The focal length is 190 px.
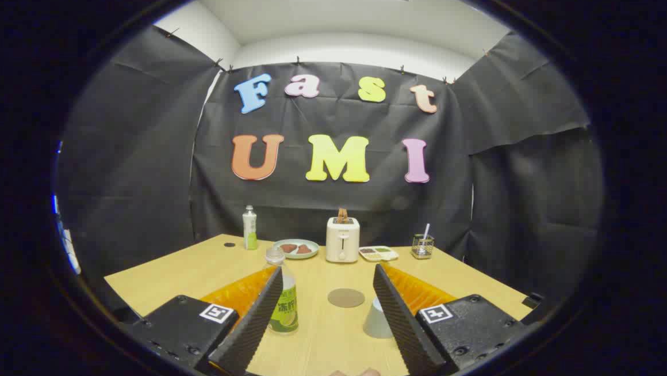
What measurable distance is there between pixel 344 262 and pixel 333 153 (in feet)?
2.040

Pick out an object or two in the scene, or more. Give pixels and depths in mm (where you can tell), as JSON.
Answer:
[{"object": "bottle", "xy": [283, 294]}, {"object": "plate", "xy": [296, 249], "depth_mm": 730}, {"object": "counter", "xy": [187, 271], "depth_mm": 359}, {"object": "round brown coaster", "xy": [346, 297], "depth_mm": 376}, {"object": "wire holder", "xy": [421, 246]}, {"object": "small divided tray", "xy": [378, 253], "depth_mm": 696}]

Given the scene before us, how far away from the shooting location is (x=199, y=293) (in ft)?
0.901

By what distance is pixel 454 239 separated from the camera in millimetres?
915

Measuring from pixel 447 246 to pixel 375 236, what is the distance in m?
0.474

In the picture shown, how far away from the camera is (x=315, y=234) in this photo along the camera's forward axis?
911mm

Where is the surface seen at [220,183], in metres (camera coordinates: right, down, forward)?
(-0.622, -0.031, 0.886)

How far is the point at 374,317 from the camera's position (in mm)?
224

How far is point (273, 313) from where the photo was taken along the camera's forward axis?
8.21 inches

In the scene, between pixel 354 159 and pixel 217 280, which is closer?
pixel 217 280

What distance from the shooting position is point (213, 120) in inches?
35.25

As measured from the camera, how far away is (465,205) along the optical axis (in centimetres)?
93.6

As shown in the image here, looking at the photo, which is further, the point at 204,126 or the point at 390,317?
the point at 204,126

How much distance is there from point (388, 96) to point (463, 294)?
4.029 ft

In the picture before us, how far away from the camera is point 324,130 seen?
979 millimetres

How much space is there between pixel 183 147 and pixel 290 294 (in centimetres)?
105.4

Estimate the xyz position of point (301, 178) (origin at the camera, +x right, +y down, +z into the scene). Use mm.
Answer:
(-163, -55, 941)

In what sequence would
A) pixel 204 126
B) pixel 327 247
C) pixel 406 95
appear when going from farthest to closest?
pixel 406 95 > pixel 204 126 > pixel 327 247
